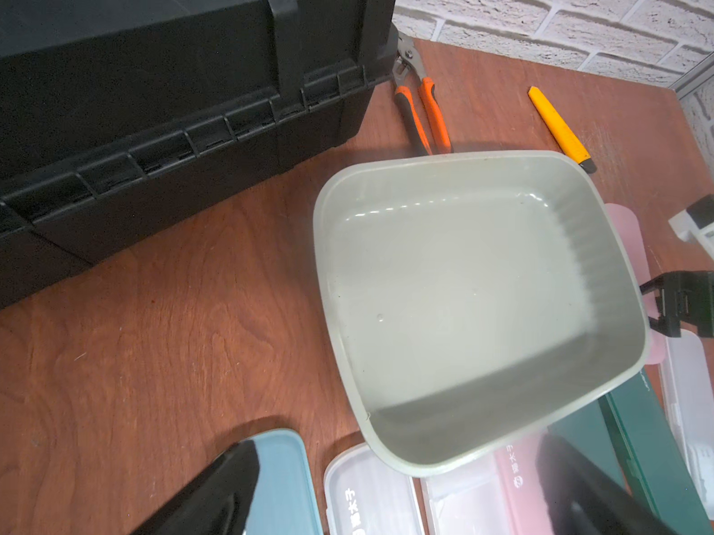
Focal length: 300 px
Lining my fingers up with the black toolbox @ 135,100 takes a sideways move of 14 cm left.
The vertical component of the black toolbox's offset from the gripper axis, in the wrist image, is 9 cm up.
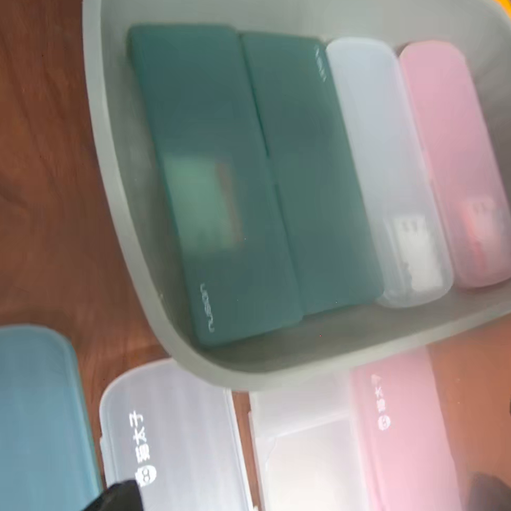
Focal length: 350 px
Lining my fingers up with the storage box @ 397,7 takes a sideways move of 7 cm right.
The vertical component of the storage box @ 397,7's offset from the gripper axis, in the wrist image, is 15 cm up.
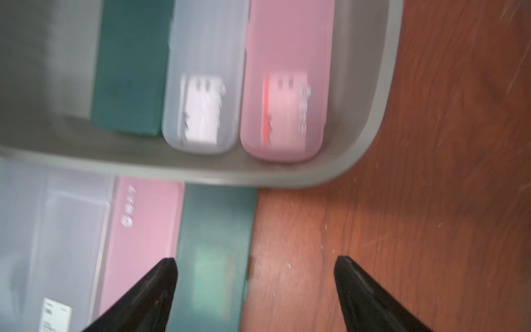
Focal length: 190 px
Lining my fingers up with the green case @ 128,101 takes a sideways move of 13 cm left.
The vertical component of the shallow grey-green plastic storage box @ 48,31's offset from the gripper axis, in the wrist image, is 12 cm up.
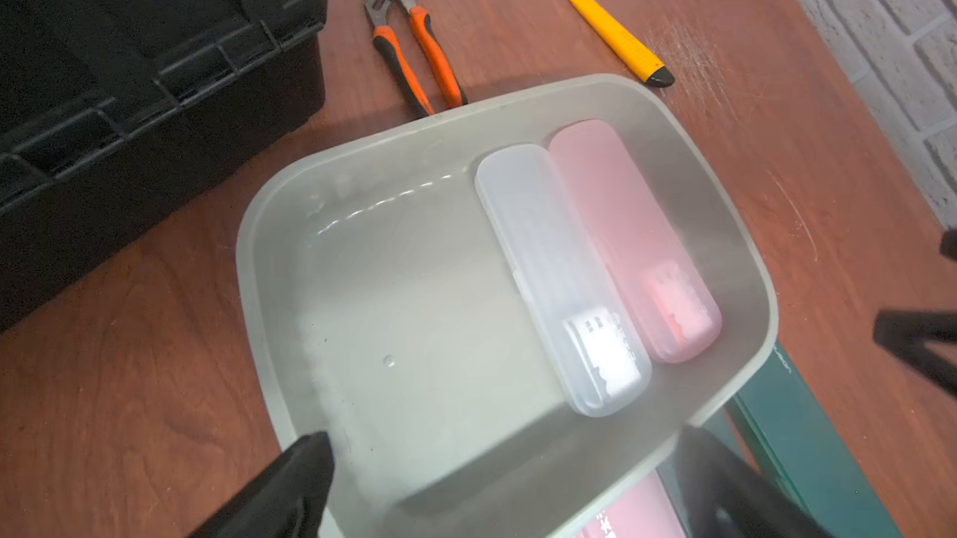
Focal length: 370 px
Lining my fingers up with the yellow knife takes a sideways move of 14 cm right.
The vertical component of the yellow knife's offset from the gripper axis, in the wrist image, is 7 cm up.
